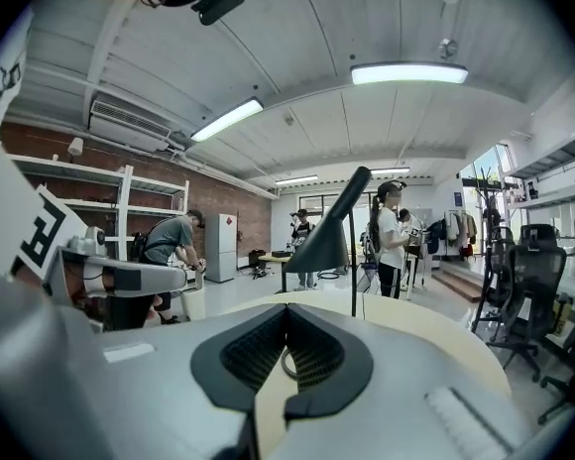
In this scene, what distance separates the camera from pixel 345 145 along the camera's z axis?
2.405 metres

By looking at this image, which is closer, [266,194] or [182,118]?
[182,118]

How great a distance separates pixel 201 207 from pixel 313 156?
2580 mm

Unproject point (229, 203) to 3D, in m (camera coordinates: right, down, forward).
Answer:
(-1.457, -0.663, 3.597)

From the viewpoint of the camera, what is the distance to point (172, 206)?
228.4 centimetres

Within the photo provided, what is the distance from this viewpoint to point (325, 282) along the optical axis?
9.767 ft

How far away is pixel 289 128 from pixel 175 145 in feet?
6.172

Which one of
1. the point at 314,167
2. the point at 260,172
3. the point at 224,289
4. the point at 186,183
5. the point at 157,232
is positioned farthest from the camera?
the point at 260,172

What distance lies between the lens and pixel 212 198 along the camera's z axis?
10.277 ft

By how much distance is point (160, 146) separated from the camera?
169.8 cm

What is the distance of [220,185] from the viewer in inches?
131.38

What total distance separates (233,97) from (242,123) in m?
0.440

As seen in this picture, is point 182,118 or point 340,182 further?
point 340,182

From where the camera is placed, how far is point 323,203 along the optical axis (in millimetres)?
4471

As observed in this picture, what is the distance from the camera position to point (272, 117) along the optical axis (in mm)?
1796

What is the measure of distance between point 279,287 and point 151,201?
2663 millimetres

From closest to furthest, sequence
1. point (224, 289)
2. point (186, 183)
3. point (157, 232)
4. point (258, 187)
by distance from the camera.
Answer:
point (157, 232) → point (186, 183) → point (224, 289) → point (258, 187)

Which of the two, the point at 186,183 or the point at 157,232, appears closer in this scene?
the point at 157,232

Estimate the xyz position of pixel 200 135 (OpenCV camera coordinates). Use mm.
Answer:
(-1108, -1214, 1576)

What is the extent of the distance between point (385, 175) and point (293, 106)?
3.227 m

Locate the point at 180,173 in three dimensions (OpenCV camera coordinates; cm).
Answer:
(-203.8, -107.7, 242.2)

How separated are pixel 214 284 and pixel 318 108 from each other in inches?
130.38

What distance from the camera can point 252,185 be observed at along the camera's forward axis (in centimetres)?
388.4
